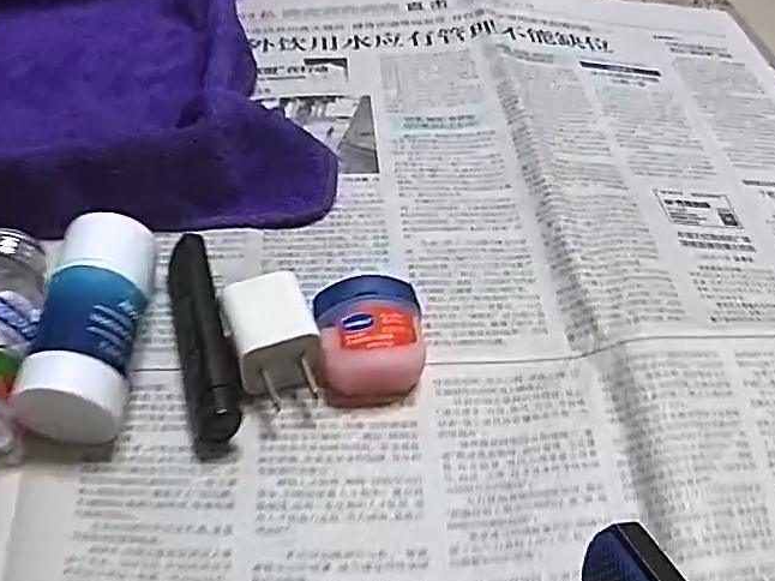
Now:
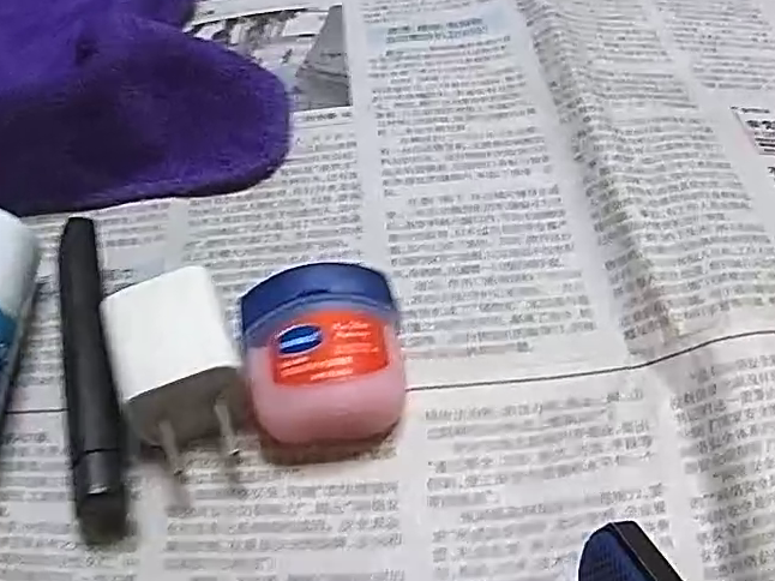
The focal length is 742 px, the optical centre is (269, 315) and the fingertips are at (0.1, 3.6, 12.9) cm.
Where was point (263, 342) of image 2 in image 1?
[332, 324]
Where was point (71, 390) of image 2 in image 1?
[193, 351]
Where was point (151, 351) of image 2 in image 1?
[257, 323]
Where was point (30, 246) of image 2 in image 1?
[154, 251]
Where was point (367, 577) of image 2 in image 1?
[400, 480]
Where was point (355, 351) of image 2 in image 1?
[395, 331]
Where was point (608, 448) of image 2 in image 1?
[556, 405]
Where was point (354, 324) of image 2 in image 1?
[394, 315]
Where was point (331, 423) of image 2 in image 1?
[378, 378]
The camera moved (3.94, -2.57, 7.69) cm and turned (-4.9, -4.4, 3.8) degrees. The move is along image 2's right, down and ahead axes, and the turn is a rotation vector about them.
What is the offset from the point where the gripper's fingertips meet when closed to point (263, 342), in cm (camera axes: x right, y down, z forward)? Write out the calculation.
In image 1: (332, 324)
Lens distortion: small
Without the rotation = (332, 324) rotated by (4.9, 4.4, -3.8) degrees = (388, 254)
Disparity in x = 388 - 263 = 125 px
Pixels from centre = 388 - 269 = 119 px
Depth = (focal length * move right - pixels from centre * move ahead) / disparity = (742 * 3.94 - 119 * 7.69) / 125 = (2923.48 - 915.11) / 125 = 2008.37 / 125 = 16.1 cm
Right of the camera = (x - centre x) * depth / focal length = (263 - 269) * 16.1 / 742 = -0.1 cm
Down from the camera = (y - centre y) * depth / focal length = (342 - 315) * 16.1 / 742 = 0.6 cm
Offset = (right, down, depth) - fingertips = (-0.1, 0.6, 16.1) - (0.1, 3.6, 12.9) = (-0.2, -3.0, 3.2) cm
Would the fingertips close on that exact spot? no
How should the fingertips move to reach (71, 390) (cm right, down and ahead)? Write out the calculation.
In image 1: (193, 351)
Lens distortion: small
Without the rotation = (193, 351) rotated by (4.9, 4.4, -3.8) degrees = (251, 291)
Disparity in x = 251 - 71 = 180 px
Pixels from centre = 251 - 269 = -18 px
Depth = (focal length * move right - pixels from centre * move ahead) / disparity = (742 * 3.94 - (-18) * 7.69) / 180 = (2923.48 - (-138.42)) / 180 = 3061.9 / 180 = 17.0 cm
Right of the camera ≈ -4.7 cm
Down from the camera ≈ 1.8 cm
Offset = (right, down, depth) - fingertips = (-4.7, 1.8, 17.0) - (0.1, 3.6, 12.9) = (-4.8, -1.8, 4.1) cm
Would the fingertips close on that exact spot? no
